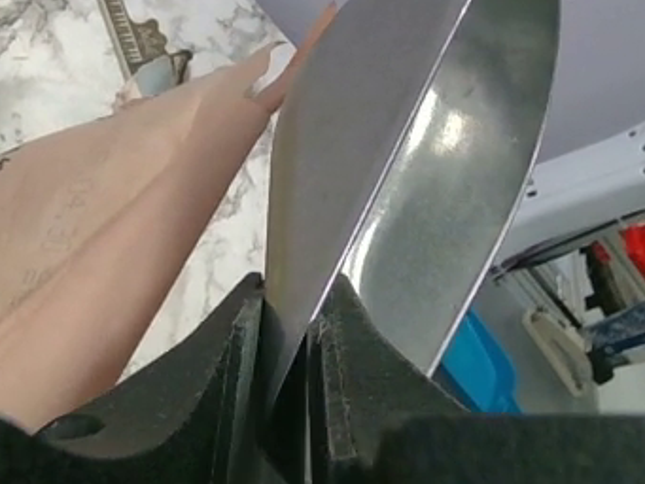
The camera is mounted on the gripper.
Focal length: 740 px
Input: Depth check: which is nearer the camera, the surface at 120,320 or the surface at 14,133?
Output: It looks like the surface at 120,320 is nearer.
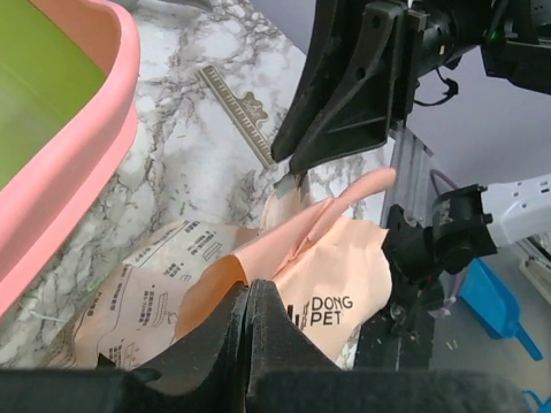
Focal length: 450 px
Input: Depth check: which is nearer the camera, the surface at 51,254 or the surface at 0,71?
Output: It looks like the surface at 51,254 is nearer.
